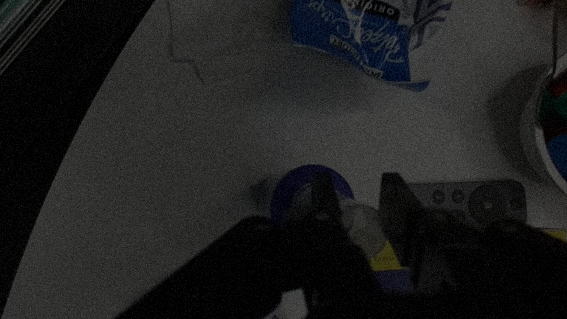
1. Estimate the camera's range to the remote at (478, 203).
39.0 centimeters
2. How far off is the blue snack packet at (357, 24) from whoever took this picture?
31.6 centimeters
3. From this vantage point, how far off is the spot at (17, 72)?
34.5 centimeters
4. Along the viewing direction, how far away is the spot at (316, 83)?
38.3 centimeters
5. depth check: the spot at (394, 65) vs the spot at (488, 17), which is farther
The spot at (488, 17)
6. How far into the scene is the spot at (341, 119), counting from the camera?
38.4 centimeters
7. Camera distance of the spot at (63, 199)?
34.7 centimeters
